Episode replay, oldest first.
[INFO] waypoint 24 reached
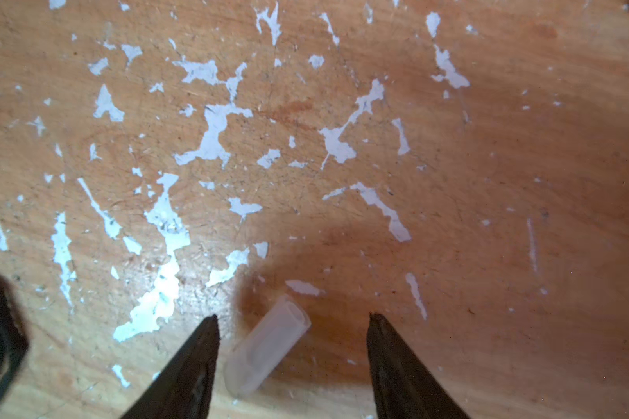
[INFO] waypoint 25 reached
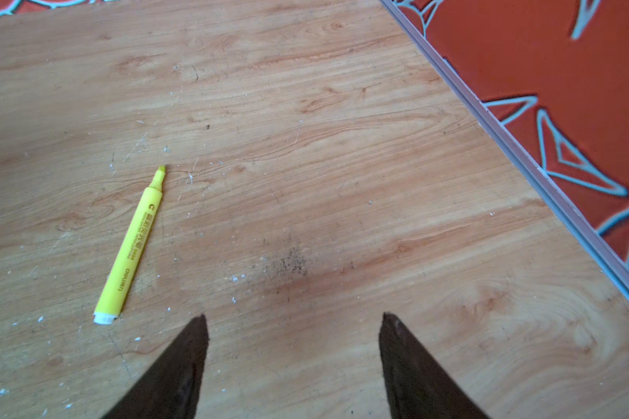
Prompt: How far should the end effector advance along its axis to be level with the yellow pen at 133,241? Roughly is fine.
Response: About 0.10 m

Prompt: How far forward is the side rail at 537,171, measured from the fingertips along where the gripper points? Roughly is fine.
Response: About 0.22 m

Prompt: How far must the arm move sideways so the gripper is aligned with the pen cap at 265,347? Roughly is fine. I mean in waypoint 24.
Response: Left: 0.01 m

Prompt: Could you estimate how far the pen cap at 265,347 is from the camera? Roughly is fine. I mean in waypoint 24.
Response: About 0.10 m

